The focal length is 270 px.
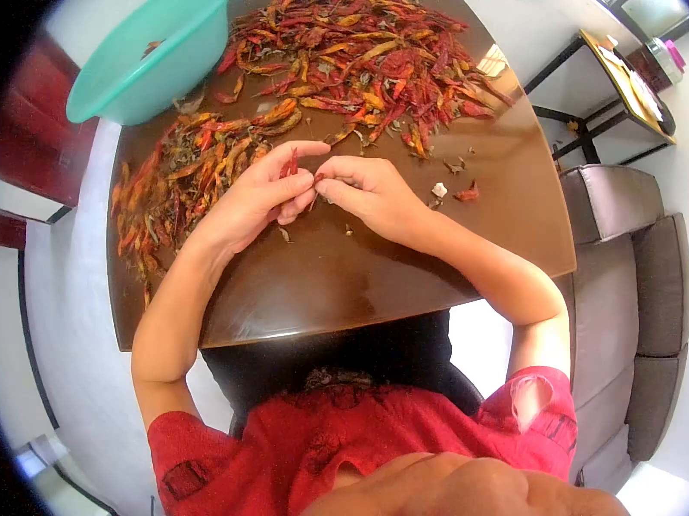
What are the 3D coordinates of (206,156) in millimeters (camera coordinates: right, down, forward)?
(-185, -132, 297)

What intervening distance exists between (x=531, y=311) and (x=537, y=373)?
0.081 metres

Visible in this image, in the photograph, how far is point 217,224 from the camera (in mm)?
226

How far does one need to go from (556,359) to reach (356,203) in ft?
0.973

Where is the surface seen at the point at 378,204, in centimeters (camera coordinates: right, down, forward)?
(3.1, -4.9, 23.7)

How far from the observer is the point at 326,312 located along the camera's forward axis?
330mm

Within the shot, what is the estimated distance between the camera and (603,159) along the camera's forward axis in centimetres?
106.4

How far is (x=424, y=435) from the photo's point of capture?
232 mm

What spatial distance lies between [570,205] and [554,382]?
73.6cm

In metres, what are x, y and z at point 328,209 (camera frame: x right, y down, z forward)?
(-0.021, -0.060, 0.326)

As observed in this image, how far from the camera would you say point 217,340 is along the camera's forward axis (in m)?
0.309

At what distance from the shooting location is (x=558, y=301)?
0.255 m

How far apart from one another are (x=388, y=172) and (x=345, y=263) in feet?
0.439

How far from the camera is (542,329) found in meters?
0.251

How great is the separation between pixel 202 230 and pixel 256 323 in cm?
14.3

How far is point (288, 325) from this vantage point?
1.058ft

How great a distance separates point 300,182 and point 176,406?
295 millimetres

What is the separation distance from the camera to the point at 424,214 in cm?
24.5
